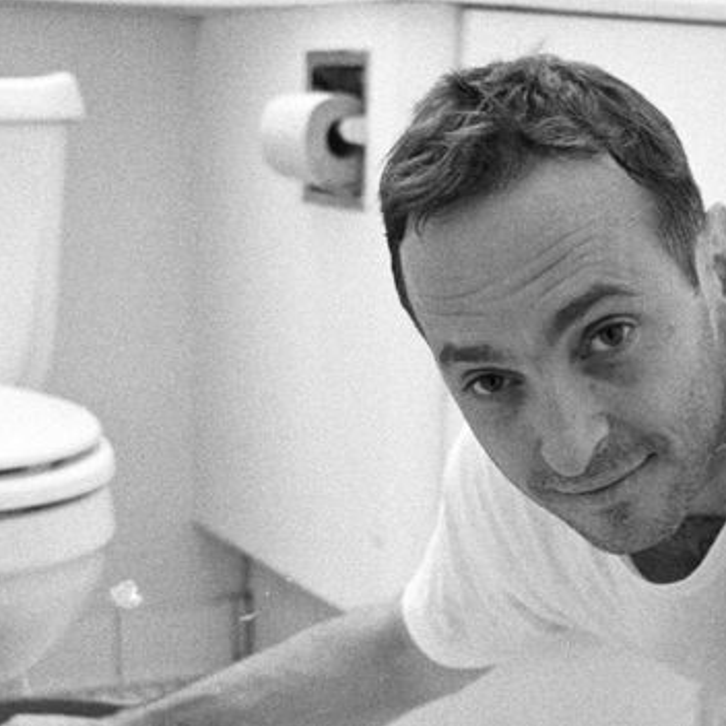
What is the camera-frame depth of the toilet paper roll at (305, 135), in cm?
172.9
